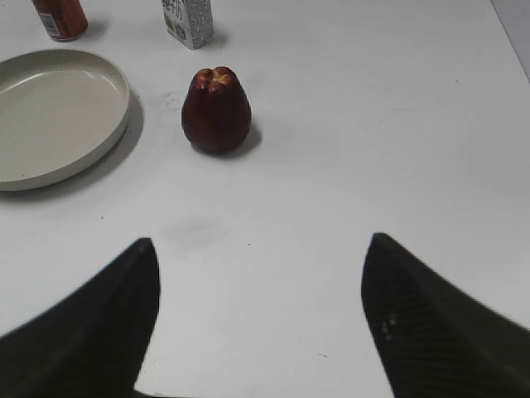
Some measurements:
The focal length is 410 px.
The apple at <216, 109> lies to the gripper's left.
Along where the gripper points, the separation between its tips and the apple at <216, 109> is 28 cm.
To be level with the plate at <58, 113>, the gripper must still advance 36 cm.
With the gripper as reference, the plate at <58, 113> sits to the left.
